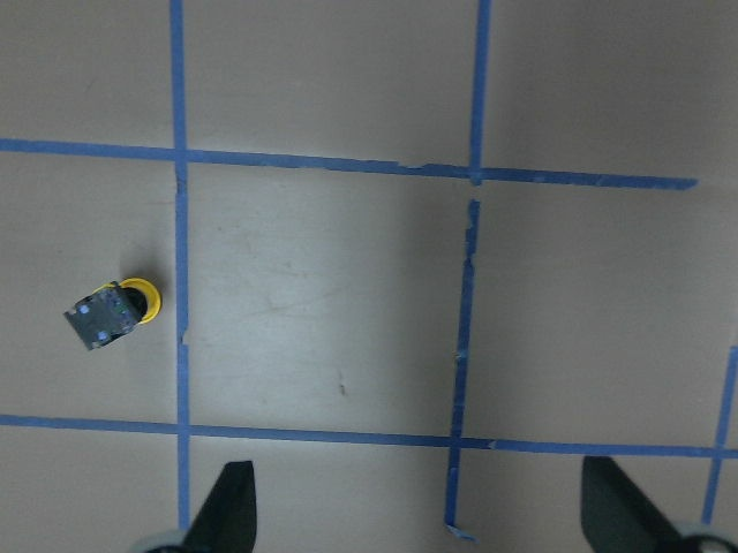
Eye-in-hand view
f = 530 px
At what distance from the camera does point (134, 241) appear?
In camera coordinates, point (134, 241) has a depth of 44.6 cm.

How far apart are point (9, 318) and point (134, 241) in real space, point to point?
Straight-line distance, point (9, 318) to point (134, 241): 12.9 cm.

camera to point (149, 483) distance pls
The distance from the camera to point (149, 483) is 48.4 cm.

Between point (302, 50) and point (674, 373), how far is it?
From point (674, 373) to point (302, 50) it is 42.2 cm.

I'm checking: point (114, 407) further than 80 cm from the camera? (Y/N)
N

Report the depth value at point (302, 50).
Point (302, 50) sits 42.2 cm from the camera.

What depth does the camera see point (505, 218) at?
Point (505, 218) is at a depth of 44.9 cm.

